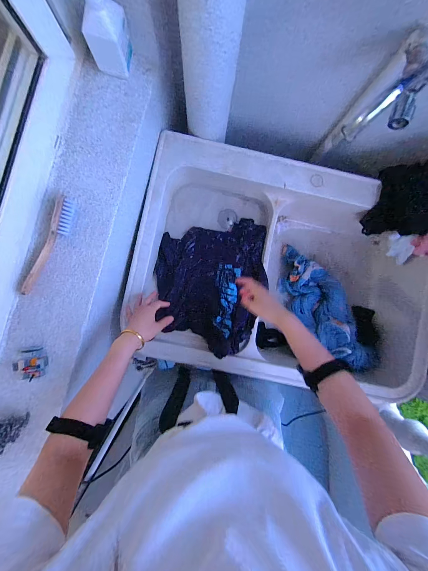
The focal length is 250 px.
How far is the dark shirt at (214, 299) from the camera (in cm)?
70.4
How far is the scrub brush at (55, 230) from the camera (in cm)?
48.6
